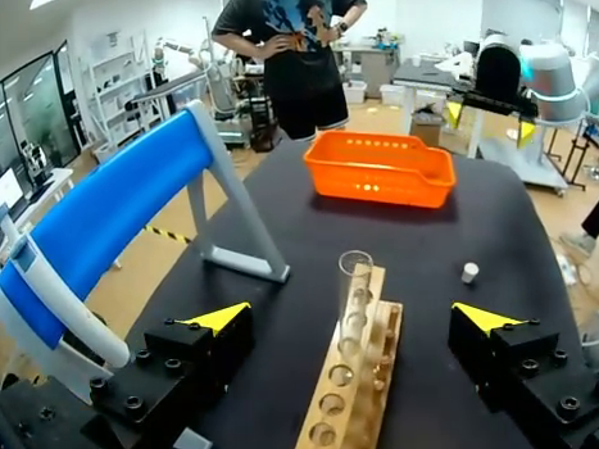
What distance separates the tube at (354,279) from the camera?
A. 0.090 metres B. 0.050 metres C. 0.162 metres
C.

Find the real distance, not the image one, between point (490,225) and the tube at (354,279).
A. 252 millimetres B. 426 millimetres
B.

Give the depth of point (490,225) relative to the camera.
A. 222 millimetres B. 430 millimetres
B.

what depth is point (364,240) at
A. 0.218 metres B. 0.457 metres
B.

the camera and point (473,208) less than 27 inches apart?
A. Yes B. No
A.

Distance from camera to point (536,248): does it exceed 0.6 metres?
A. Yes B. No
B.

